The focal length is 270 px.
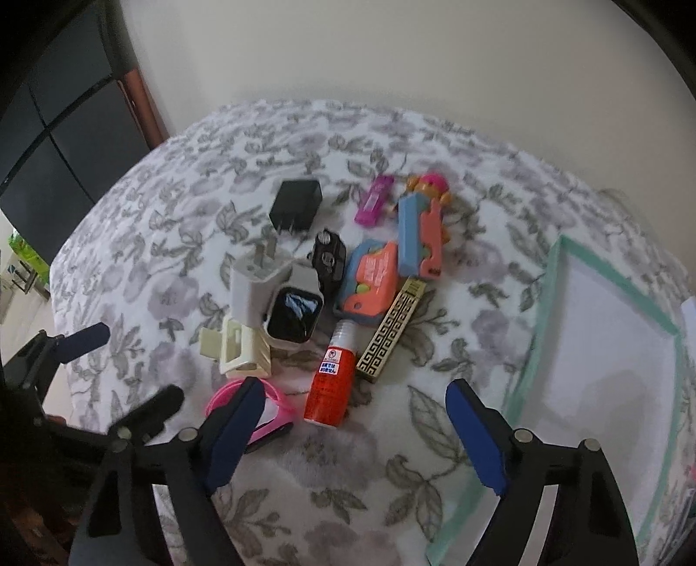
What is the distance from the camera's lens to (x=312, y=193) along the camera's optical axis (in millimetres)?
246

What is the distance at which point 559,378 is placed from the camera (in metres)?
0.162

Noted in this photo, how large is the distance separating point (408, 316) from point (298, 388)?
93mm

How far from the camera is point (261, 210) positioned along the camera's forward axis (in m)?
0.278

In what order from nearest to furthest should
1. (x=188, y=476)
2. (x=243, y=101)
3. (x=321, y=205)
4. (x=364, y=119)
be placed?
(x=188, y=476)
(x=321, y=205)
(x=364, y=119)
(x=243, y=101)

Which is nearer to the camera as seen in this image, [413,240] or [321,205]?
[413,240]

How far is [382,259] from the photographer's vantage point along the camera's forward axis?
0.205 meters

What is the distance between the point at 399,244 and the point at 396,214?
3.00 inches

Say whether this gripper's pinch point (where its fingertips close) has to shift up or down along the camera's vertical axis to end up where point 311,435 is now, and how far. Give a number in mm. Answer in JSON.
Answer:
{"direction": "down", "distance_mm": 51}

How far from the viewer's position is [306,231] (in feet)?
0.836

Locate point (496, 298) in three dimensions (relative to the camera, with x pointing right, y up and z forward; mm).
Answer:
(121, 7, 204)

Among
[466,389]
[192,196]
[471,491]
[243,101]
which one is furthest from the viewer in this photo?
[243,101]

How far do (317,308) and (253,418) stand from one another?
0.089 meters

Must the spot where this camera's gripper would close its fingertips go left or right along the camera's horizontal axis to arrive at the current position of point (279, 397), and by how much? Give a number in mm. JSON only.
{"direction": "left", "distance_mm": 49}

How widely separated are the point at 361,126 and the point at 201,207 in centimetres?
27.9

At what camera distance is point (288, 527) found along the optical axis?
13.3 centimetres

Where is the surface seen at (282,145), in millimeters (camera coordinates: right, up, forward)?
(-111, 255, 358)

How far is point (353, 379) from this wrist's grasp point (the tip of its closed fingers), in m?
0.043

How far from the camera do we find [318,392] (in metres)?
0.163

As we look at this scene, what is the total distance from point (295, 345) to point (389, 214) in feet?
0.526

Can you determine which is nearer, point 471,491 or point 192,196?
point 471,491

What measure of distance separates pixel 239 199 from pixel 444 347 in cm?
28.5

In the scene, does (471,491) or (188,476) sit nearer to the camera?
(188,476)

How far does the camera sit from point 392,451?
0.516ft

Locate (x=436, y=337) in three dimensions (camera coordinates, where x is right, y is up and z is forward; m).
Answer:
(0.062, -0.023, 0.193)

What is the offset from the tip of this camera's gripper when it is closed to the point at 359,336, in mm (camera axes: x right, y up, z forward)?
(4, 16, 60)

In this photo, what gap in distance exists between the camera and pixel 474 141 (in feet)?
1.080
